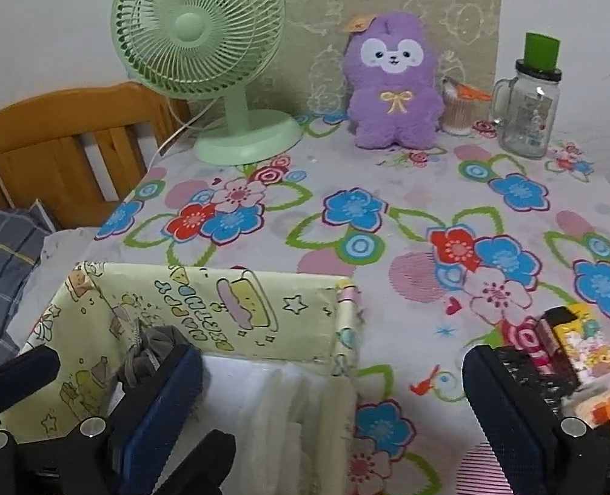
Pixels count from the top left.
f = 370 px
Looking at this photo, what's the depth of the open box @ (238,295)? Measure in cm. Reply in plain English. Close to 21.8 cm.
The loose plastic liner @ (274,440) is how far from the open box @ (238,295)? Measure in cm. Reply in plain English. Approximately 9.8 cm.
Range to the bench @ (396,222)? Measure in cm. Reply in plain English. Close to 38.5 cm.
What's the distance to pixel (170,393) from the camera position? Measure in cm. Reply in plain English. That's 9.0 cm.
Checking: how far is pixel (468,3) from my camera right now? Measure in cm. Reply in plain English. That's 46.3 cm.
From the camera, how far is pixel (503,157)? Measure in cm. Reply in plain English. 48.0 cm or so.
